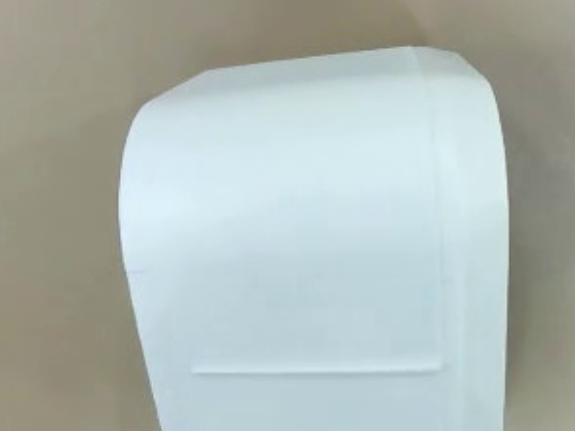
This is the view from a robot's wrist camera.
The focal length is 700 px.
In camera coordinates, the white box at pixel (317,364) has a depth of 85 mm.
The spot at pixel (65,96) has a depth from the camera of 155 mm.
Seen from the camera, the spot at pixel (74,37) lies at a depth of 150 mm.
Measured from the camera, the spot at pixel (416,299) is 81 mm away.
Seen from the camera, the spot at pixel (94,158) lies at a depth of 159 mm.
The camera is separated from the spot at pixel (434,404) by 85 mm.
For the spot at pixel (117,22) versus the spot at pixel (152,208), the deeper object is the spot at pixel (117,22).
